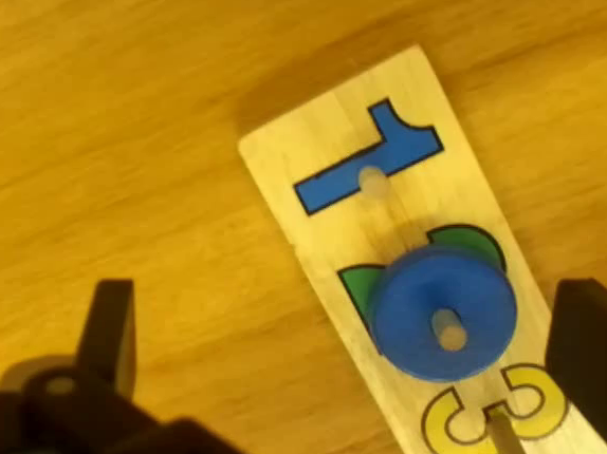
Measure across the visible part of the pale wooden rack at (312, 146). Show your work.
Actual span ≈ 5.7 cm
Opposite edges: (352, 359), (529, 268)
Span in the image = √((529 − 352)² + (359 − 268)²) = 199 px
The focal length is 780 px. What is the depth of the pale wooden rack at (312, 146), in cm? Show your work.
Depth = focal length × actual span ÷ span in the image = 780 × 5.7 ÷ 199 = 22.3 cm
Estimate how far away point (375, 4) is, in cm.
20.8
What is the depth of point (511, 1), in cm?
20.5
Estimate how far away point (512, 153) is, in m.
0.22
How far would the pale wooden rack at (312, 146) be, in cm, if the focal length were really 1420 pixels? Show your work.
Depth = focal length × actual span ÷ span in the image = 1420 × 5.7 ÷ 199 = 40.7 cm
